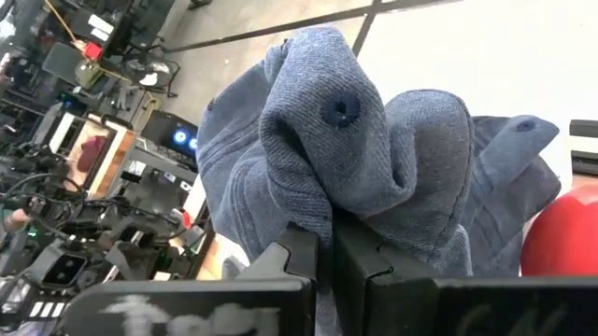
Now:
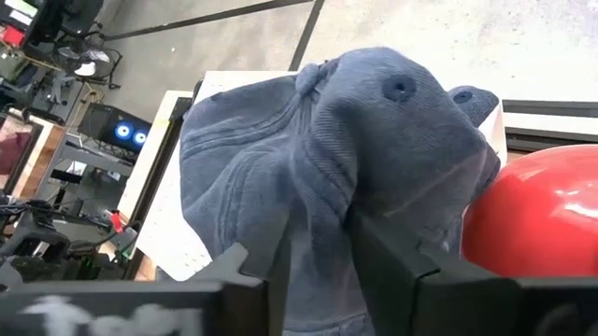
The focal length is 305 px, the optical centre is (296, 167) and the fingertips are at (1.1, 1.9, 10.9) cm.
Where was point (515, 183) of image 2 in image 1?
[574, 205]
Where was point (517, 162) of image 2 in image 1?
[584, 187]
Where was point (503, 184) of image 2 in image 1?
[560, 205]
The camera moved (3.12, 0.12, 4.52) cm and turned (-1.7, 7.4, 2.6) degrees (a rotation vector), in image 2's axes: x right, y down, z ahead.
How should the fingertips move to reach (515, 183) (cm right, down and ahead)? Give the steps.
In image 1: (574, 205)
Lens distortion: small
Corrected for the turn = (574, 205) rotated by (1.7, -7.4, -2.6) degrees = (510, 182)
Disparity in x = 510 − 515 = -5 px, too small to triangulate
Depth ≈ 14.0 cm
Right of the camera ≈ 10.2 cm
Down from the camera ≈ 0.7 cm
Offset = (right, down, depth) − fingertips = (10.2, 0.7, 14.0) − (1.1, 1.9, 10.9) = (9.1, -1.2, 3.1) cm
Between the fingers? no
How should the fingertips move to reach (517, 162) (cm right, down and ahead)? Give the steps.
In image 1: (584, 187)
Lens distortion: small
Corrected for the turn = (584, 187) rotated by (1.7, -7.4, -2.6) degrees = (517, 165)
Disparity in y = 165 − 162 = 3 px, too small to triangulate
Depth ≈ 15.2 cm
Right of the camera ≈ 11.2 cm
Down from the camera ≈ -0.2 cm
Offset = (right, down, depth) − fingertips = (11.2, -0.2, 15.2) − (1.1, 1.9, 10.9) = (10.1, -2.1, 4.3) cm
Between the fingers? no
